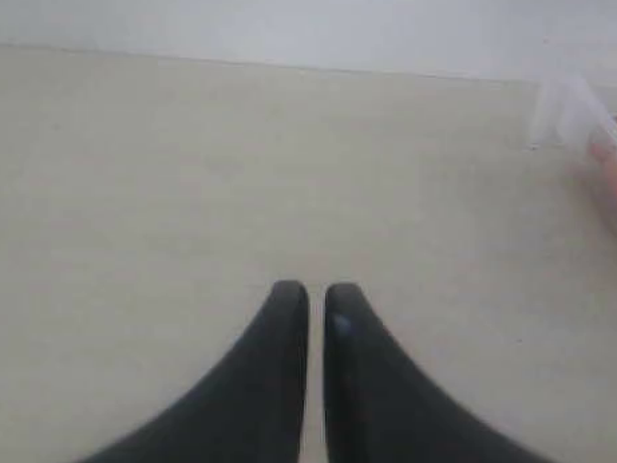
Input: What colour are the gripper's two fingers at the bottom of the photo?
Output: The gripper's two fingers are dark grey to black.
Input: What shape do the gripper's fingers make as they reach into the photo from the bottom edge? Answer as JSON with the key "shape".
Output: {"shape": "tapered, narrowing towards the tips"}
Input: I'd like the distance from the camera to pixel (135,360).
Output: 35.4 cm.
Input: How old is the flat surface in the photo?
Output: The photo can't tell us how old the surface is.
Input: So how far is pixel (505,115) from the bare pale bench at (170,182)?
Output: 31.4 cm.
